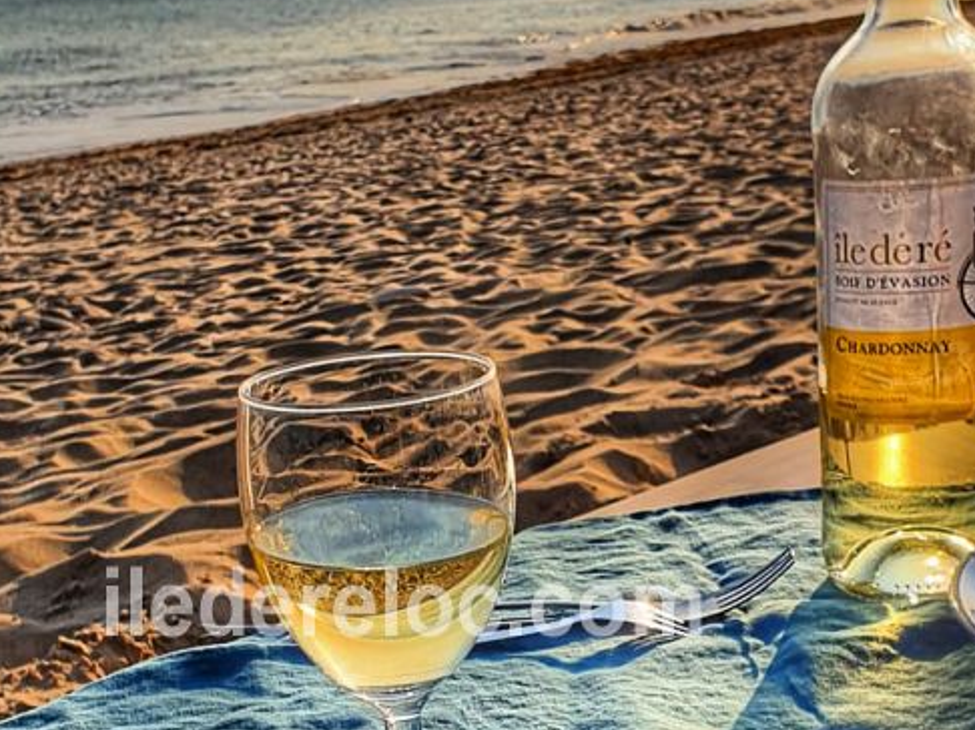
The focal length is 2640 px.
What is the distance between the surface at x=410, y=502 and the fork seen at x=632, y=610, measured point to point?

7.9 inches

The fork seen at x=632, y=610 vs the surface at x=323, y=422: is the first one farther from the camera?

yep

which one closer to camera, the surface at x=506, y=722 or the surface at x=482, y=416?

the surface at x=482, y=416

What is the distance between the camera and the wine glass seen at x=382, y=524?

27.7 inches

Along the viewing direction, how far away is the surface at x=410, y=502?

27.7 inches

